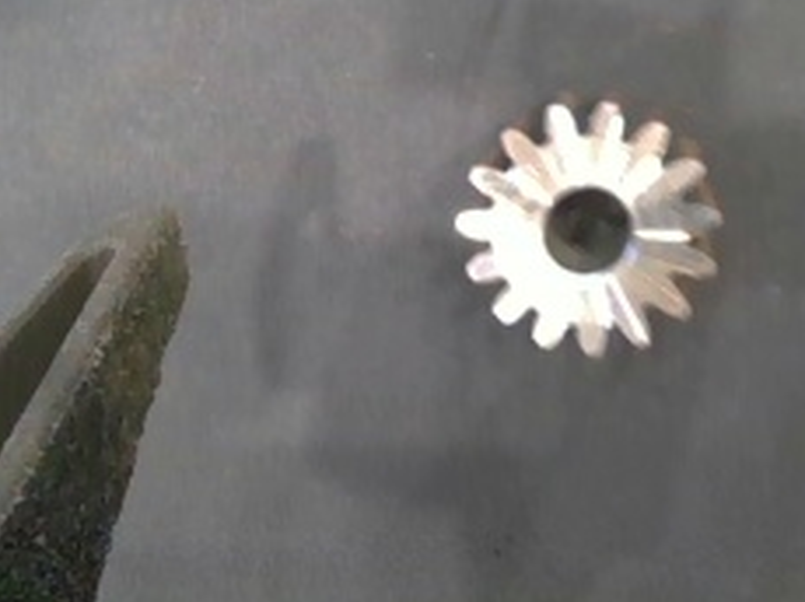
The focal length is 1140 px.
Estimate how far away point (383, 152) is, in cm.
21.1
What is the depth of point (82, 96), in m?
0.21
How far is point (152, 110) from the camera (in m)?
0.21
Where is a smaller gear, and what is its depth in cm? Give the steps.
Location: (596, 215)
Edge pixels: (532, 332), (645, 122)
Apparent span = √((645 - 532)² + (332 - 122)²) = 238 px
Real span ≈ 3.9 cm
Depth = focal length × real span / apparent span = 1140 × 3.9 / 238 = 18.7 cm
